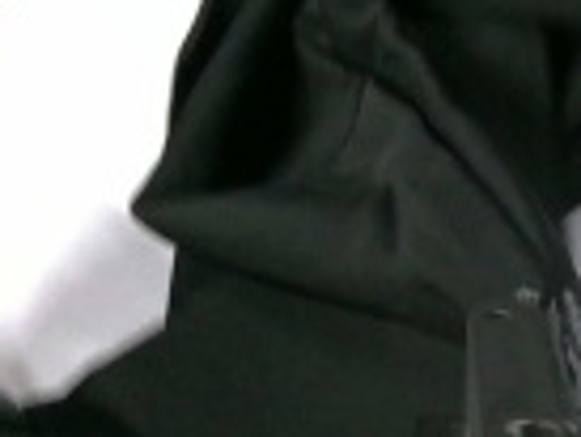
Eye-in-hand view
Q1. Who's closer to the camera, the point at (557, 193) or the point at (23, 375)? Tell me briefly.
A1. The point at (557, 193) is nearer.

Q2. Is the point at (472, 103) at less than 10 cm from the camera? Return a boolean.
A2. false

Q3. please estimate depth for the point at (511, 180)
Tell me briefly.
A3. I'd estimate 16 cm.

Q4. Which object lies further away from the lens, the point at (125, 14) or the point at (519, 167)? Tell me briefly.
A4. The point at (125, 14) is more distant.

